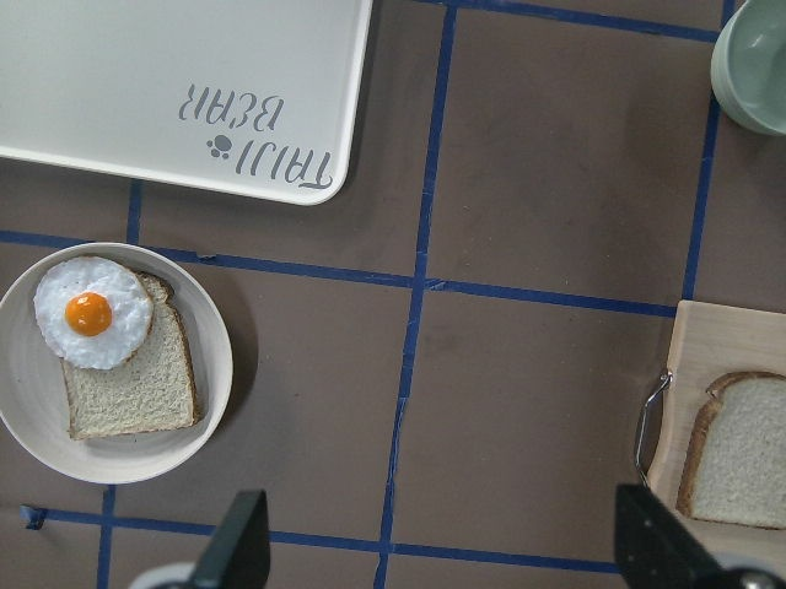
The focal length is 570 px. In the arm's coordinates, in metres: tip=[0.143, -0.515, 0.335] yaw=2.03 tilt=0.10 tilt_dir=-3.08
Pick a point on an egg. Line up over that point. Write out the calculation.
Egg: at (93, 306)
Going straight down, the gripper lands at: (395, 356)
Offset right in the image ≈ -0.236 m
Offset up in the image ≈ 0.051 m
Image right, in the arm's axes = (cos(yaw), sin(yaw)) = (cos(2.03), sin(2.03)) = (-0.443, 0.896)
Image up, in the arm's axes = (-sin(yaw), cos(yaw)) = (-0.896, -0.443)
Move = offset right × image right + offset up × image up = -0.236 × (-0.443, 0.896) + 0.051 × (-0.896, -0.443) = (0.059, -0.234) m
Goal = tip + move = (0.143, -0.515) + (0.059, -0.234) = (0.202, -0.749) m
Length of the move = √(0.059² + (-0.234)²) = 0.241 m
Lined up before the move (within 0.02 m)? 0.241 ≥ 0.02, so no
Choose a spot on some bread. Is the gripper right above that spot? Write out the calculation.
Bread: at (732, 484)
Going straight down, the gripper lands at: (395, 356)
Offset right in the image ≈ 0.286 m
Offset up in the image ≈ -0.116 m
Image right, in the arm's axes = (cos(yaw), sin(yaw)) = (cos(2.03), sin(2.03)) = (-0.443, 0.896)
Image up, in the arm's axes = (-sin(yaw), cos(yaw)) = (-0.896, -0.443)
Move = offset right × image right + offset up × image up = 0.286 × (-0.443, 0.896) + (-0.116) × (-0.896, -0.443) = (-0.023, 0.308) m
Goal = tip + move = (0.143, -0.515) + (-0.023, 0.308) = (0.120, -0.207) m
Length of the move = √((-0.023)² + 0.308²) = 0.309 m
Lined up (within 0.02 m)? 0.309 ≥ 0.02, so no
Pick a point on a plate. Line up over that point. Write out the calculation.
Plate: at (33, 405)
Going straight down, the gripper lands at: (395, 356)
Offset right in the image ≈ -0.302 m
Offset up in the image ≈ -0.031 m
Image right, in the arm's axes = (cos(yaw), sin(yaw)) = (cos(2.03), sin(2.03)) = (-0.443, 0.896)
Image up, in the arm's axes = (-sin(yaw), cos(yaw)) = (-0.896, -0.443)
Move = offset right × image right + offset up × image up = -0.302 × (-0.443, 0.896) + (-0.031) × (-0.896, -0.443) = (0.162, -0.257) m
Goal = tip + move = (0.143, -0.515) + (0.162, -0.257) = (0.305, -0.772) m
Length of the move = √(0.162² + (-0.257)²) = 0.304 m
Lined up before the move (within 0.02 m)? 0.304 ≥ 0.02, so no
